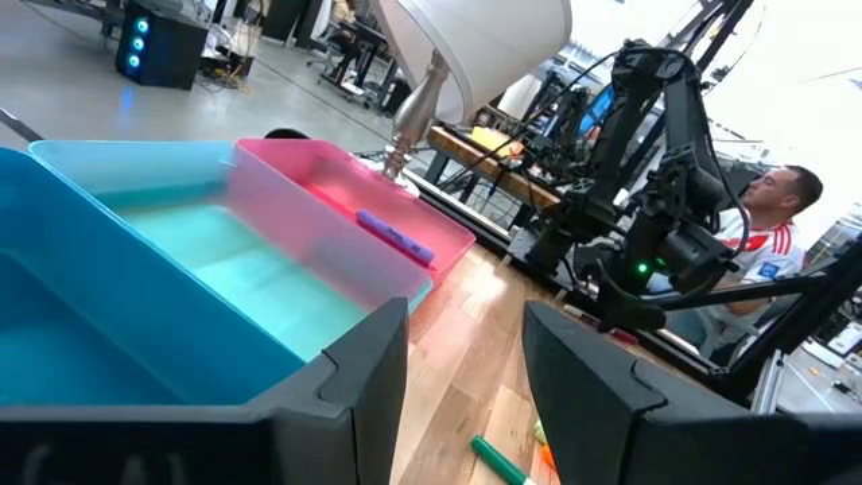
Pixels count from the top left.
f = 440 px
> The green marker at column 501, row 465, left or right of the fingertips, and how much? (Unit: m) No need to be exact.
Right: 0.04m.
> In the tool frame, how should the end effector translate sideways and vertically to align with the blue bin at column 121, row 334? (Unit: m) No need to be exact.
Left: 0.20m, then down: 0.08m.
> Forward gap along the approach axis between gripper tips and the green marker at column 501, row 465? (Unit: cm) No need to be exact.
15cm.
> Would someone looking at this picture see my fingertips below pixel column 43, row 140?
Yes.
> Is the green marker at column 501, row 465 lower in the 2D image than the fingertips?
Yes.
